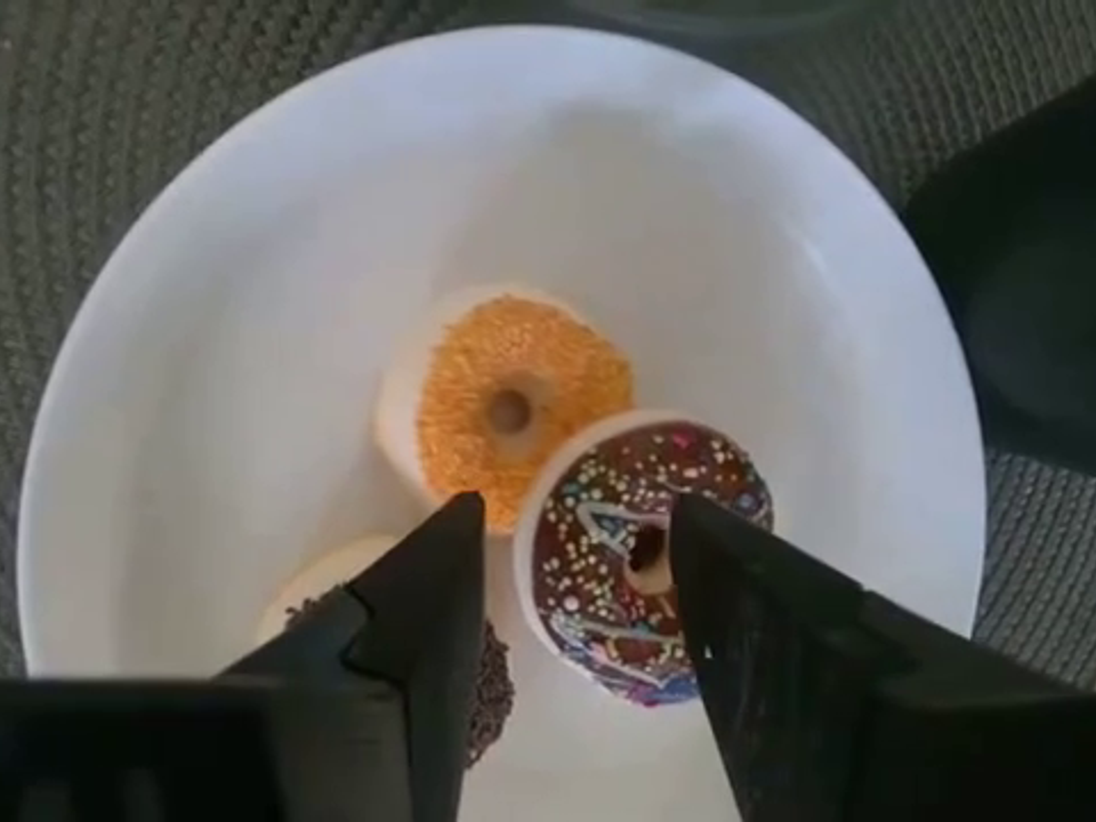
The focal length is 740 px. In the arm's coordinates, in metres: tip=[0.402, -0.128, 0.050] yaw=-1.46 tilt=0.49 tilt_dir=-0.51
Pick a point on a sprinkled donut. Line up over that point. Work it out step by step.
Sprinkled donut: pixel (594, 574)
Going straight down, the gripper lands at: (537, 524)
Error right in the image ≈ 0.010 m
Error up in the image ≈ -0.008 m
Image right, in the arm's axes = (cos(yaw), sin(yaw)) = (cos(-1.46), sin(-1.46)) = (0.111, -0.994)
Image up, in the arm's axes = (-sin(yaw), cos(yaw)) = (0.994, 0.111)
Move = error right · image right + error up · image up = 0.010 · (0.111, -0.994) + (-0.008) · (0.994, 0.111) = (-0.007, -0.011) m
New position = tip + move = (0.402, -0.128) + (-0.007, -0.011) = (0.395, -0.139) m
Distance to move = √((-0.007)² + (-0.011)²) = 0.013 m
Lined up to begin with (within 0.02 m)? 0.013 < 0.02, so yes
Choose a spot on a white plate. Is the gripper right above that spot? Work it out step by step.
White plate: pixel (553, 158)
Going straight down, the gripper lands at: (537, 524)
Error right in the image ≈ 0.015 m
Error up in the image ≈ 0.074 m
Image right, in the arm's axes = (cos(yaw), sin(yaw)) = (cos(-1.46), sin(-1.46)) = (0.111, -0.994)
Image up, in the arm's axes = (-sin(yaw), cos(yaw)) = (0.994, 0.111)
Move = error right · image right + error up · image up = 0.015 · (0.111, -0.994) + 0.074 · (0.994, 0.111) = (0.075, -0.007) m
New position = tip + move = (0.402, -0.128) + (0.075, -0.007) = (0.477, -0.135) m
Distance to move = √(0.075² + (-0.007)²) = 0.075 m
Lined up (within 0.02 m)? 0.075 ≥ 0.02, so no
